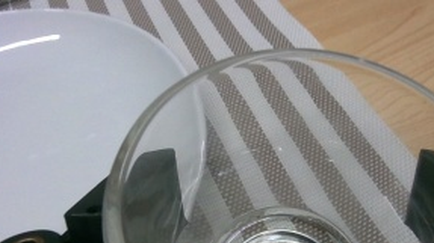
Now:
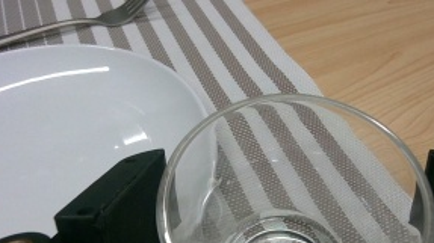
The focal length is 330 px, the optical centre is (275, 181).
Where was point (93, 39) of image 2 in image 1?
[65, 4]
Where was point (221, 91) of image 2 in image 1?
[213, 60]
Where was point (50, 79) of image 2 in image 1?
[14, 51]
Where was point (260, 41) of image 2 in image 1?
out of view
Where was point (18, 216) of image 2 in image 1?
out of view
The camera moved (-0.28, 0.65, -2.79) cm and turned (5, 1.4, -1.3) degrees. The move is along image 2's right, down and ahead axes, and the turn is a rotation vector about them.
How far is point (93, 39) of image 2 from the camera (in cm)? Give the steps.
Same point in image 1: (65, 4)
Lens distortion: small
With the camera's turn undone = (65, 4) rotated by (-5, -1.4, 1.3) degrees = (66, 33)
Parallax in x = 66 - 93 = -27 px
Pixels from centre = 66 - 275 = -209 px
Depth = (focal length · move right - pixels from centre · move ahead) / parallax = (330 · (-0.28) - (-209) · (-2.79)) / (-27) = (-92.4 - 583.11) / (-27) = -675.51 / (-27) = 25.0 cm
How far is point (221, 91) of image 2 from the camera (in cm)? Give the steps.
Same point in image 1: (213, 60)
Lens distortion: small
With the camera's turn undone = (213, 60) rotated by (-5, -1.4, 1.3) degrees = (209, 90)
Parallax in x = 209 - 221 = -12 px
Pixels from centre = 209 - 275 = -66 px
Depth = (focal length · move right - pixels from centre · move ahead) / parallax = (330 · (-0.28) - (-66) · (-2.79)) / (-12) = (-92.4 - 184.14) / (-12) = -276.54 / (-12) = 23.0 cm
